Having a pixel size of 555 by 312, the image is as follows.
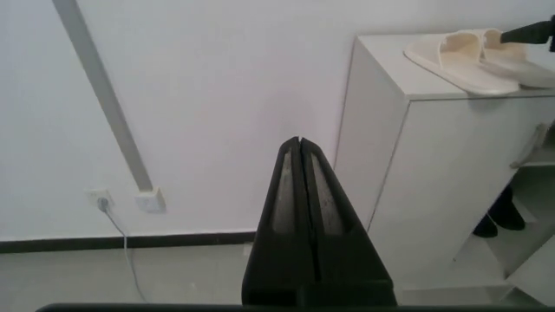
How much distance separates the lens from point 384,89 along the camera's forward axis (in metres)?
0.400

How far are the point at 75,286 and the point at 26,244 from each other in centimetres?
20.3

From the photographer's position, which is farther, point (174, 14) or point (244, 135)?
point (244, 135)

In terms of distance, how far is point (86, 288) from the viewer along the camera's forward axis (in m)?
0.784

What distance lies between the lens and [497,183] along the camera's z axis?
453mm

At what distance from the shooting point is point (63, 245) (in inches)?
32.84

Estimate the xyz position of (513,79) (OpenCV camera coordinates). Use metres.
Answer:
(0.285, -0.096, 0.332)

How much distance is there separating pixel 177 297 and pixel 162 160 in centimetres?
39.3

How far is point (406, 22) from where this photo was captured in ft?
1.707

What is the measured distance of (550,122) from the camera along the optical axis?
382mm

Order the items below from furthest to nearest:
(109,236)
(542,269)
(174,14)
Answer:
(109,236) > (542,269) > (174,14)

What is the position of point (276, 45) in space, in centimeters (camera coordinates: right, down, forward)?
(0.2, -21.3, 52.6)

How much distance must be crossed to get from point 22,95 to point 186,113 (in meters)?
0.310

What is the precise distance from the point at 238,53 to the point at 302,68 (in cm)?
12.5

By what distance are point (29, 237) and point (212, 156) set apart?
0.629m

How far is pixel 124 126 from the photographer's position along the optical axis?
598 mm

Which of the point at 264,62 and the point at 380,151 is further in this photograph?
the point at 264,62

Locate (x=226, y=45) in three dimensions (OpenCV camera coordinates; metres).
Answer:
(-0.089, -0.210, 0.520)

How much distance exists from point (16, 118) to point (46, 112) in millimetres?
65

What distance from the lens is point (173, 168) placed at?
683 millimetres

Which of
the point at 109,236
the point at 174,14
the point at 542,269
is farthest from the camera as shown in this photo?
the point at 109,236

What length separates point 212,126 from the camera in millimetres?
621
